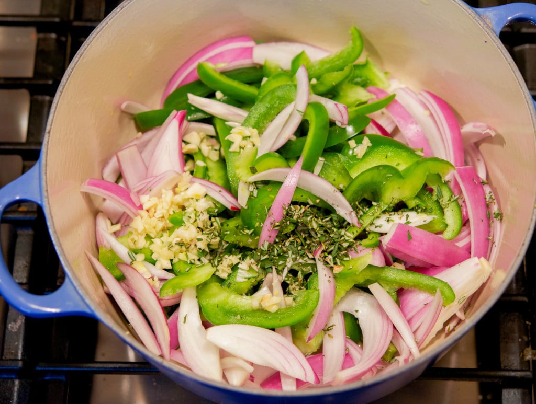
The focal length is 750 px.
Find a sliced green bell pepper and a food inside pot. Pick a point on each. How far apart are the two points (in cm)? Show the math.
Sliced green bell pepper: pixel (245, 310), depth ~ 41.8 cm
Food inside pot: pixel (293, 217), depth ~ 43.0 cm
Difference across the image ~ 5.9 cm
Depth difference = 43.0 - 41.8 = 1.2 cm
Straight-line distance = sqrt(difference across the image**2 + depth difference**2) = sqrt(5.9**2 + 1.2**2) = 6.0 cm
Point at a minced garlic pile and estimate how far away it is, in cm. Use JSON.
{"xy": [171, 234], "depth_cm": 44.3}
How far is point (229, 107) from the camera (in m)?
0.474
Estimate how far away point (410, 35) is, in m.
0.484
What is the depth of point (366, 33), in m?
0.496
